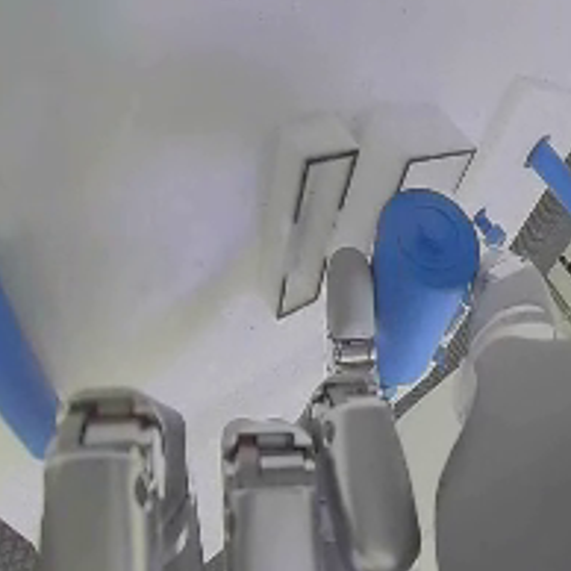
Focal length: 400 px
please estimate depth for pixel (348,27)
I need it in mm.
Around 100 millimetres.

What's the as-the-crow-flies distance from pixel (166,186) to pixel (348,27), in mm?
Straight line: 56 millimetres.

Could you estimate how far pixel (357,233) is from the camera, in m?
It's roughly 0.140 metres from the lens.

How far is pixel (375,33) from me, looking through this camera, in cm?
I'd estimate 10.5 centimetres.

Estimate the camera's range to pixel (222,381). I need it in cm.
Around 17.2 centimetres.

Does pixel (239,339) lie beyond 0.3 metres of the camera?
No.

